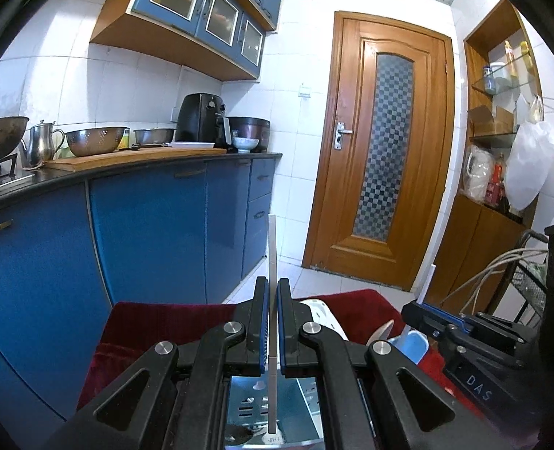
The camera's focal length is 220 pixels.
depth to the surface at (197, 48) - 78.5 cm
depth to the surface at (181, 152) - 60.3 cm
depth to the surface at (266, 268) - 160.5 cm
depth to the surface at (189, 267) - 80.9 cm
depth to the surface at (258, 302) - 9.7 cm
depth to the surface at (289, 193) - 154.6 cm
